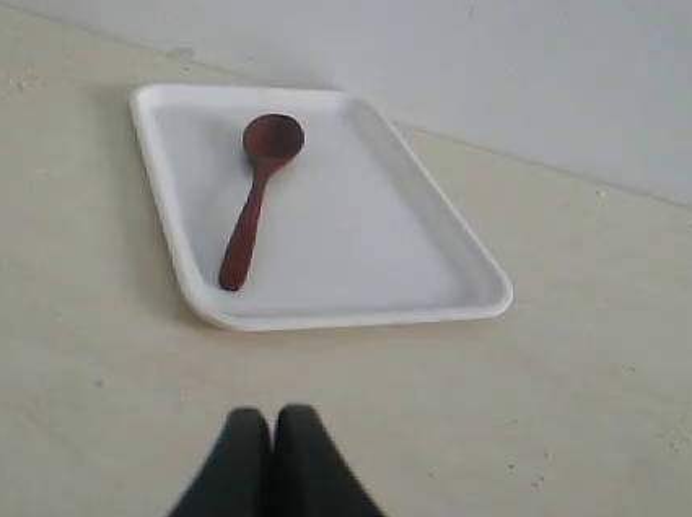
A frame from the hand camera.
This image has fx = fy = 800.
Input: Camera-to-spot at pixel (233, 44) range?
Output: It's 63.6 centimeters away.
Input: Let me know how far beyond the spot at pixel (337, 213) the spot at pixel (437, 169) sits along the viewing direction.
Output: Approximately 8.5 centimeters.
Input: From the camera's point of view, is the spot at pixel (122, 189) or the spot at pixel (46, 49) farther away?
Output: The spot at pixel (46, 49) lies farther out.
